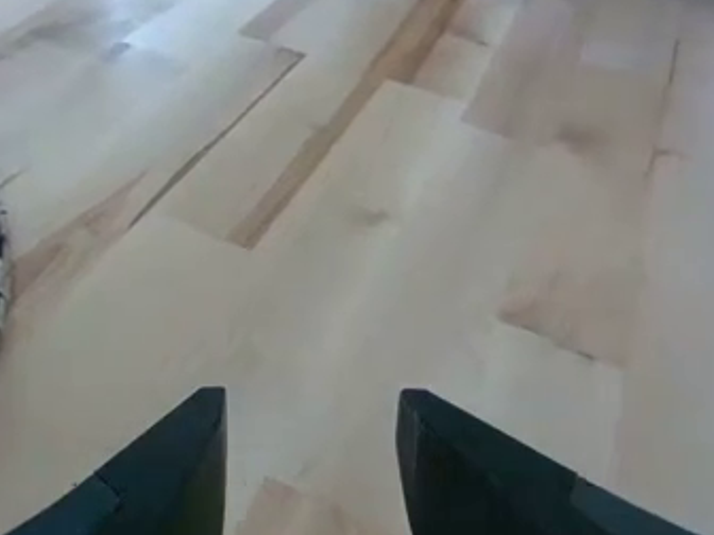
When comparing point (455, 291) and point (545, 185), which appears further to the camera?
point (545, 185)

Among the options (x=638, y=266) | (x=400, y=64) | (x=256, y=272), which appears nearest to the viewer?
(x=256, y=272)

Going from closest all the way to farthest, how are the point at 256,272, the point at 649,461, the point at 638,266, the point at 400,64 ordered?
the point at 649,461 → the point at 256,272 → the point at 638,266 → the point at 400,64

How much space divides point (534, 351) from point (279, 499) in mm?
103

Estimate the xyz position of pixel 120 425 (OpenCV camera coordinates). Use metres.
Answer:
(-0.066, 0.044, 0.182)

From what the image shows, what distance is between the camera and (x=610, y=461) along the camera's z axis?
0.207m

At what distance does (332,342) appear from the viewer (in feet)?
0.723

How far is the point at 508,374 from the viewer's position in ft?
0.739

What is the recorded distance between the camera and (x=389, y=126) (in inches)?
12.89

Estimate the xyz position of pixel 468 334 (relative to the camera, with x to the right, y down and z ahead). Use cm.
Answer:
(3.6, 2.2, 23.5)

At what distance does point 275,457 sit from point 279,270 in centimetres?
7.5

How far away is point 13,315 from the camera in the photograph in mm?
202

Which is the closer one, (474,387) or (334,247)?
(474,387)

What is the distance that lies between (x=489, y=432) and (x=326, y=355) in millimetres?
128

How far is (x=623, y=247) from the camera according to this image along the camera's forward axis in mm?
289

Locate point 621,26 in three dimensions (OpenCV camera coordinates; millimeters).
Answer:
(162, -150, 462)

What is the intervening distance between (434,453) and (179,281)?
0.510 ft

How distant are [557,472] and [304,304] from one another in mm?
158

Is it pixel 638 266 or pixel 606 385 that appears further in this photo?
pixel 638 266

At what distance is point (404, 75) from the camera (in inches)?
14.49

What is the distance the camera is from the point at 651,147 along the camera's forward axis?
354mm

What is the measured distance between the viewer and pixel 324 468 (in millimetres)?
186

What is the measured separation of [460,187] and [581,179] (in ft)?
0.192
